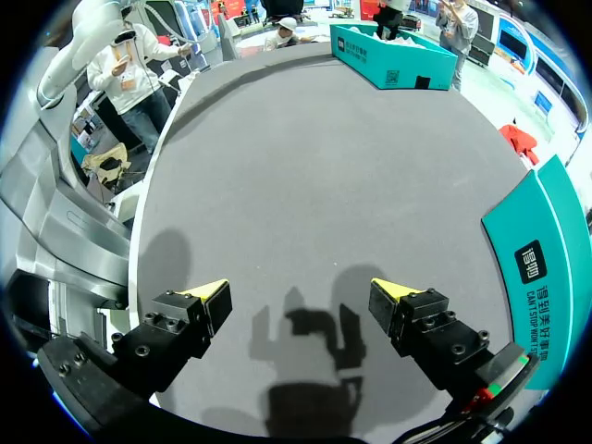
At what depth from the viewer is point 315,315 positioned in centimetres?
20.9

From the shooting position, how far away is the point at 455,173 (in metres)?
0.268

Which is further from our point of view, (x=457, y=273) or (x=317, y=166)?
(x=317, y=166)

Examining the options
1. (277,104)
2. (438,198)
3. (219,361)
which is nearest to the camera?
(219,361)

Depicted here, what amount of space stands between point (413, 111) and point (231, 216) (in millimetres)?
452

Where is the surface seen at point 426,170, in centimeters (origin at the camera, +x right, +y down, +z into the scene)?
(22.1, -7.3, 27.8)

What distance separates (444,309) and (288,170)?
0.289 m

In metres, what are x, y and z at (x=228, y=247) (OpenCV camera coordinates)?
(-0.099, 0.049, 0.266)

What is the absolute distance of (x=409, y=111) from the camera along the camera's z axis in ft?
1.176

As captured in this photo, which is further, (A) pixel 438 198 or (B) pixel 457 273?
(A) pixel 438 198

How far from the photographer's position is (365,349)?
0.180m

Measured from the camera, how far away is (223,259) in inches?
10.17

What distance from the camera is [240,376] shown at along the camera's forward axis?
0.584 feet

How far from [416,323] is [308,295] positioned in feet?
0.566

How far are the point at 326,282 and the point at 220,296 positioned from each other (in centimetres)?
15.8

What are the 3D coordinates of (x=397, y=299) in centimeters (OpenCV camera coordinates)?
(4.8, 4.2, 8.0)

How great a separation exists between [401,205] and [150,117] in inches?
55.64

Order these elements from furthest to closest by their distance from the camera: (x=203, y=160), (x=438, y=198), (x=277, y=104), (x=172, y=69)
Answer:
(x=172, y=69)
(x=277, y=104)
(x=203, y=160)
(x=438, y=198)

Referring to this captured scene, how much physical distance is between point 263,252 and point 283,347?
128 millimetres

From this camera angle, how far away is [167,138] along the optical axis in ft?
1.486

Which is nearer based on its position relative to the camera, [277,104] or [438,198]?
[438,198]

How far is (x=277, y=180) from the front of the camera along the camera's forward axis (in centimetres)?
30.8

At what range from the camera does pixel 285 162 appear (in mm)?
324
